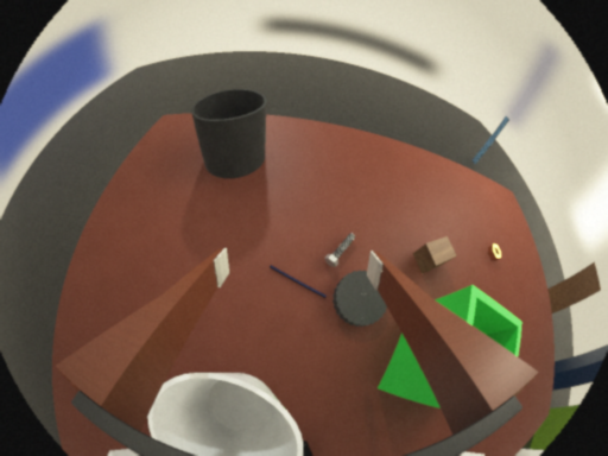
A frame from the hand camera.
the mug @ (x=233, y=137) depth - 192 millimeters
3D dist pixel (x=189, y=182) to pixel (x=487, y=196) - 588 millimeters
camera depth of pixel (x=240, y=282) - 183 millimeters
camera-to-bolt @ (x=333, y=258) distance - 195 millimeters
